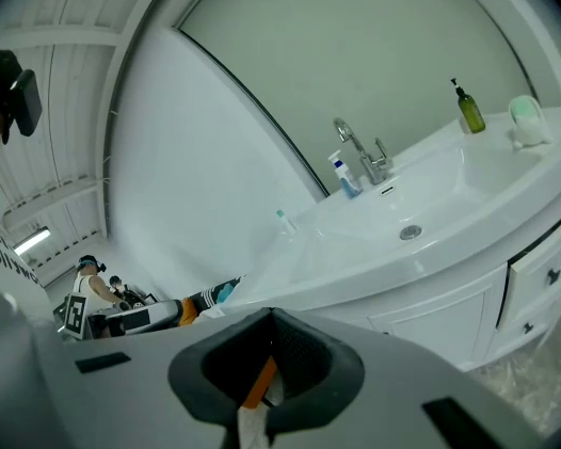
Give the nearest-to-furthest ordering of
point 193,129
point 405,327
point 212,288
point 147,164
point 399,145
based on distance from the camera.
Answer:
point 405,327 → point 399,145 → point 193,129 → point 147,164 → point 212,288

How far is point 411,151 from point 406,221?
0.262 metres

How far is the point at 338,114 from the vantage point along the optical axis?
0.660 metres

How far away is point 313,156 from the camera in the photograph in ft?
2.590

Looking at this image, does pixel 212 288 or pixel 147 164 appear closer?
pixel 147 164

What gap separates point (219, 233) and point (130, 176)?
125.4 cm

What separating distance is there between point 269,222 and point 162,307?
69.1 centimetres

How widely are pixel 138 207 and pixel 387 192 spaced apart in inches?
81.86

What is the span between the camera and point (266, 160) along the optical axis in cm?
70.4

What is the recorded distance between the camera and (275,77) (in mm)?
668

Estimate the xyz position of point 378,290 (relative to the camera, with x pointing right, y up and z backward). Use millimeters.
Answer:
(140, -94, -202)

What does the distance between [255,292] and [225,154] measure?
0.690m

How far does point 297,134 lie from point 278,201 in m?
0.364

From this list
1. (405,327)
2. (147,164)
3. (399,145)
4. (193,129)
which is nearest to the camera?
(405,327)

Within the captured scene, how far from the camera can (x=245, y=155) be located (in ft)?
2.378

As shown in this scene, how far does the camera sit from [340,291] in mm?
226

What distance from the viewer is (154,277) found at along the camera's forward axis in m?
1.960

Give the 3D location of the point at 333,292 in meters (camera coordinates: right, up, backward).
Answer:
(0.082, -0.105, -0.231)

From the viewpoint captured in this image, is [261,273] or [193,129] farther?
[193,129]

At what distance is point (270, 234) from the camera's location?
2.831 feet

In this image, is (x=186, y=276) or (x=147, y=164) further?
(x=186, y=276)

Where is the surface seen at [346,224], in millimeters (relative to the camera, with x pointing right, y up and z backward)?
(227, 0, -536)

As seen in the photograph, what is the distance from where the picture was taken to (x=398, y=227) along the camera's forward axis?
0.450 metres
